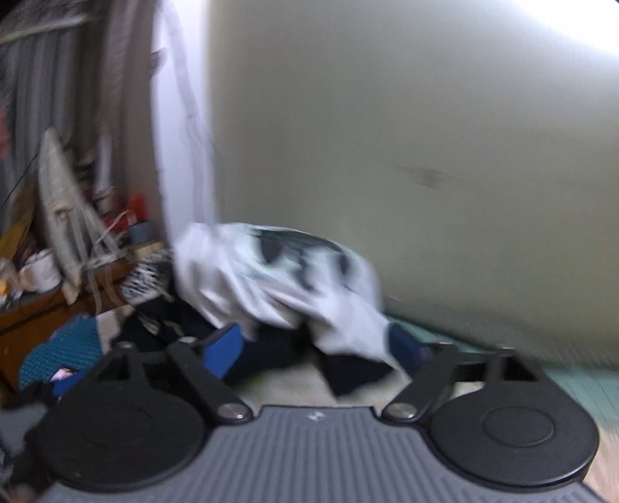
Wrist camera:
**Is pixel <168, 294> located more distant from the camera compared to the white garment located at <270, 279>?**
yes

